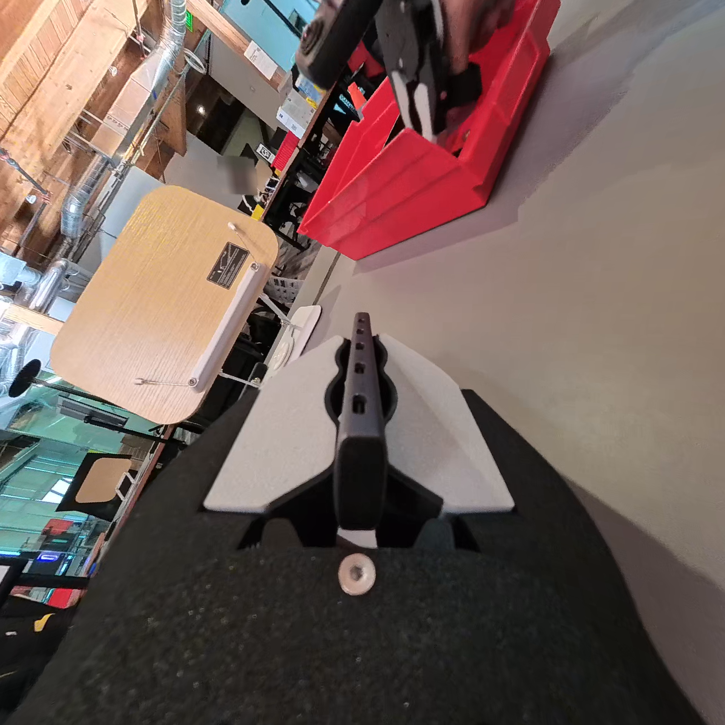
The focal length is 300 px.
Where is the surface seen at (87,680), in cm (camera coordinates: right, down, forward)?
(-3.6, 4.1, 4.0)

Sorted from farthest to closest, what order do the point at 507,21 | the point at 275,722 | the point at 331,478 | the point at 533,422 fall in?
the point at 507,21 → the point at 533,422 → the point at 331,478 → the point at 275,722

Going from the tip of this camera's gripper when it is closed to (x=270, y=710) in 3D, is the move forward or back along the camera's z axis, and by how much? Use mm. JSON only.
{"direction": "back", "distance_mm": 106}

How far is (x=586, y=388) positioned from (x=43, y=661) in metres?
1.476

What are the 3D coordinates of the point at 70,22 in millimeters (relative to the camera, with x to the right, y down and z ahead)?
(-3508, -4084, 3658)

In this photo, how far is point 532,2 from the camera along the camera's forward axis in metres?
0.282

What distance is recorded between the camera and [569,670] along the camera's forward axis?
40 mm

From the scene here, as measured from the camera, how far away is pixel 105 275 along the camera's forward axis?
463 mm

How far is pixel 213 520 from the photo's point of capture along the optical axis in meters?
0.060

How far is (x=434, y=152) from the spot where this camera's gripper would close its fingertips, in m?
0.198

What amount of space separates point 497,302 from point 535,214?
0.076 m

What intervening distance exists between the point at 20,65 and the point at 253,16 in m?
3.276

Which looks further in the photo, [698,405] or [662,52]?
[662,52]

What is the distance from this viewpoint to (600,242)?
7.12 inches

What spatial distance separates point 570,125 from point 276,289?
2442 mm

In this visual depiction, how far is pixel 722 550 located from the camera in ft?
0.330

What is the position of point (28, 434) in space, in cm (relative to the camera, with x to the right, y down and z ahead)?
(-515.1, 110.9, 469.2)

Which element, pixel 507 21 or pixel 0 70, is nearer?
pixel 507 21

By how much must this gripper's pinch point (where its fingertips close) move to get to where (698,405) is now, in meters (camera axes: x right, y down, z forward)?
(0.133, 0.027, -0.024)

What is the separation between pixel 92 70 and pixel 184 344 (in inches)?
235.07

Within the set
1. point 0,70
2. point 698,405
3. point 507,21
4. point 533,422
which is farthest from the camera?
point 0,70

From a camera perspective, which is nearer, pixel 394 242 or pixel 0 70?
pixel 394 242

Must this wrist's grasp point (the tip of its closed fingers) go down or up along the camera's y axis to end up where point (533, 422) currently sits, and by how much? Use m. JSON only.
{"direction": "down", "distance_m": 0.043}

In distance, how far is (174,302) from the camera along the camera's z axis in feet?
1.516

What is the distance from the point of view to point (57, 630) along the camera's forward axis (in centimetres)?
90.5

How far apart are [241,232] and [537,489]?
53.0 cm

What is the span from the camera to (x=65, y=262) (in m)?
4.125
